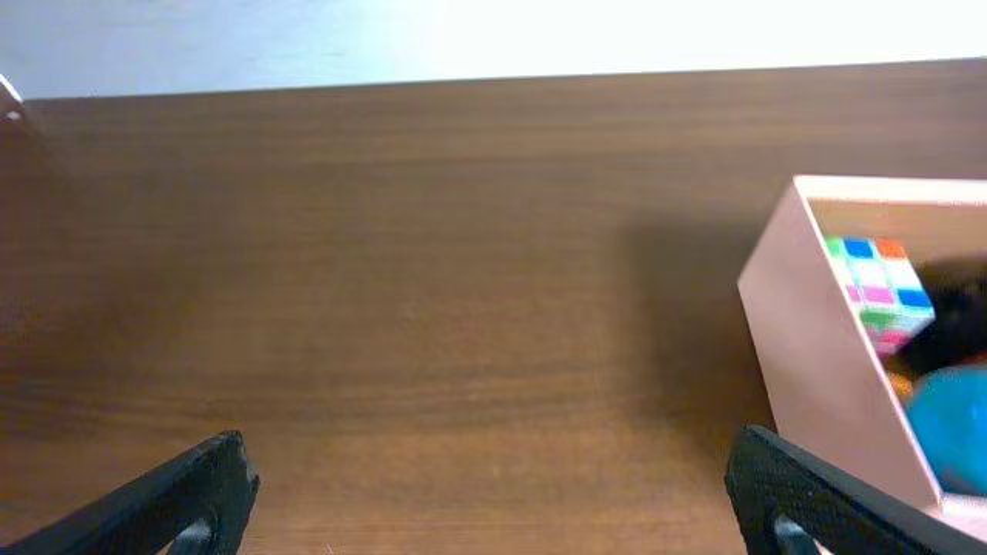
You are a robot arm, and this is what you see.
From the end effector fingertips to the cube located at (879, 289) it is 31.0 cm.
In camera coordinates, the container located at (802, 347) has a depth of 28.3 cm.
The container located at (802, 347) is positioned to the gripper's right.
